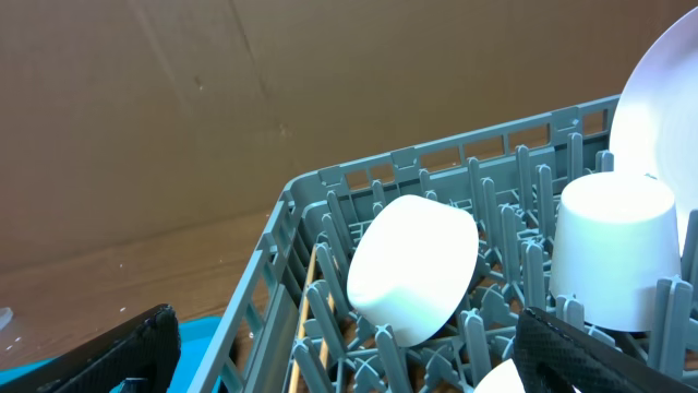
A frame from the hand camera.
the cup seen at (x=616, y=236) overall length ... 100 mm
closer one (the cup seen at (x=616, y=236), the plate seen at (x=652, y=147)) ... the cup
